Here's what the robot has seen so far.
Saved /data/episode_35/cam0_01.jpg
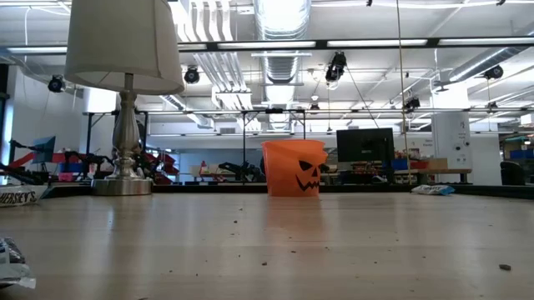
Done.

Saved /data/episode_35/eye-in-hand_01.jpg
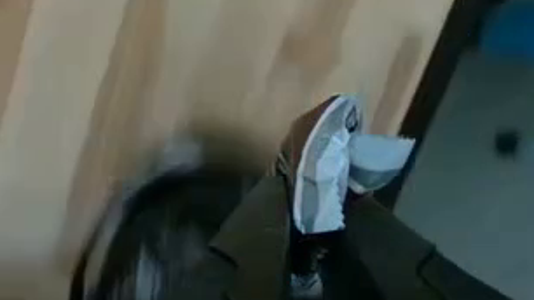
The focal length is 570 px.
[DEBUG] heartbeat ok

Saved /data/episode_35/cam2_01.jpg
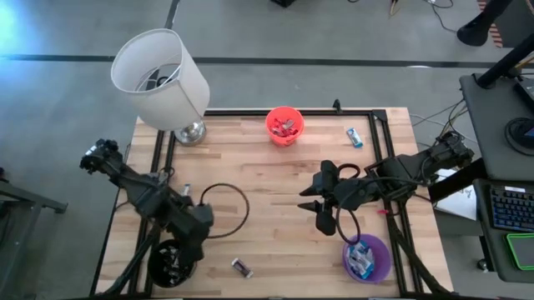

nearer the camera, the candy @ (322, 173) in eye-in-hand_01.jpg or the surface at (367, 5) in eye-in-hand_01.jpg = the candy @ (322, 173) in eye-in-hand_01.jpg
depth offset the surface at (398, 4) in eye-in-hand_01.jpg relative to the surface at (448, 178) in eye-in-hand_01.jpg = -113.2 cm
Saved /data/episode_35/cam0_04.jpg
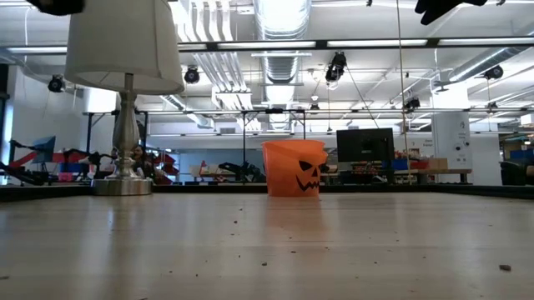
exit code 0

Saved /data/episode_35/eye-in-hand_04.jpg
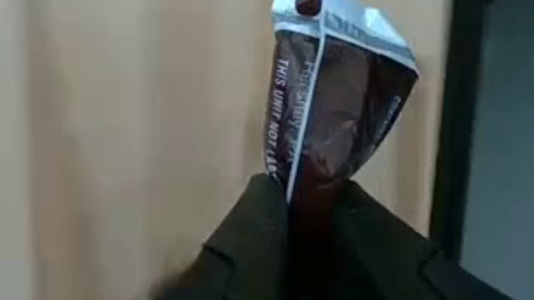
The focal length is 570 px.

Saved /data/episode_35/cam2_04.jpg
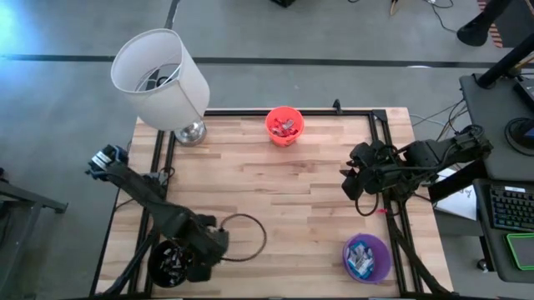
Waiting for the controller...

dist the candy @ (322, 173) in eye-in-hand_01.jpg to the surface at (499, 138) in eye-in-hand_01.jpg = 149.5 cm
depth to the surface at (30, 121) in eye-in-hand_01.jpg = 30.6 cm
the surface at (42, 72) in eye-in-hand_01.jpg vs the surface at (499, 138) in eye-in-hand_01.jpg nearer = the surface at (42, 72) in eye-in-hand_01.jpg
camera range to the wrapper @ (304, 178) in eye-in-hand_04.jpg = 9.7 cm
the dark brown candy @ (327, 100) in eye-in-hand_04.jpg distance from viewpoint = 9.6 cm
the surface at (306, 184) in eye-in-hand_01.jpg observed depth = 9.2 cm
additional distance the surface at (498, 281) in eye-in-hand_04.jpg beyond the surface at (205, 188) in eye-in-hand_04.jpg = 121.6 cm
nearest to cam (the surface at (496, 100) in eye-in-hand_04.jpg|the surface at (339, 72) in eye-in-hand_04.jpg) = the surface at (339, 72) in eye-in-hand_04.jpg
